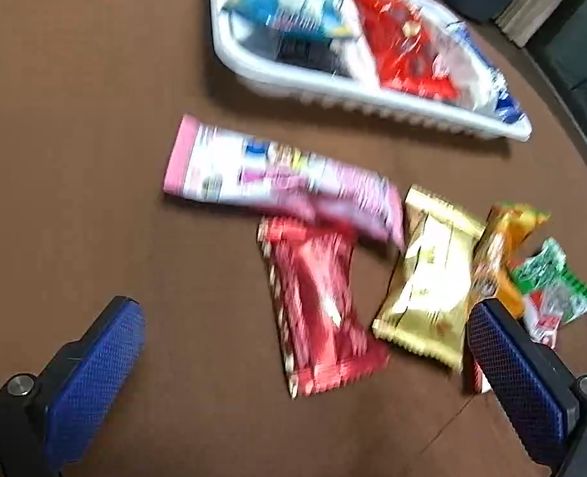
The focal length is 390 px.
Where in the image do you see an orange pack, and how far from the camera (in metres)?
[506,249], 0.219 metres

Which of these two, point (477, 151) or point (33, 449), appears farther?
point (477, 151)

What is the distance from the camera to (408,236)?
0.653 feet

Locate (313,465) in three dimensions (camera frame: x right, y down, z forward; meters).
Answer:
(0.007, 0.094, 0.141)

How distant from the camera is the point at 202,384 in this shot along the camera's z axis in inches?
5.63

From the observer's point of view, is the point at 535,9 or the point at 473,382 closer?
the point at 473,382

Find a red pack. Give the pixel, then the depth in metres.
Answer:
(318, 310), 0.162 metres

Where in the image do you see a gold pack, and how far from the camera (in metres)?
(429, 278), 0.187 metres

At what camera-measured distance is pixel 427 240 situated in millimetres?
197

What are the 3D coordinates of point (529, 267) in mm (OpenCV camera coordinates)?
(157, 24, 228)

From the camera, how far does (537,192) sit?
306 millimetres

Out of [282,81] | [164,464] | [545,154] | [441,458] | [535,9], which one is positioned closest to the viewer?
[164,464]

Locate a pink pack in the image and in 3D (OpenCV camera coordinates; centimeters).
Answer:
(280, 179), at (-0.6, -2.7, 17.9)

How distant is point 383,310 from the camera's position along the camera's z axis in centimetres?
18.0

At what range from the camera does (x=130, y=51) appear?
204 millimetres

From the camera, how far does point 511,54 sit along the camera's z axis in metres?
1.961

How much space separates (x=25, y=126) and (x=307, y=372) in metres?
0.176

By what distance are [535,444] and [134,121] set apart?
0.209 metres

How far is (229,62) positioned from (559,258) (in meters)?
0.261

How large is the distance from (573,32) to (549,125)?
8.419 ft

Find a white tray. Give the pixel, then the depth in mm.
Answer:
(356, 98), 225 mm

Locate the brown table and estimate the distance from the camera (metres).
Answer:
(31, 163), 0.152 metres

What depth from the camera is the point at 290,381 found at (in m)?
0.153
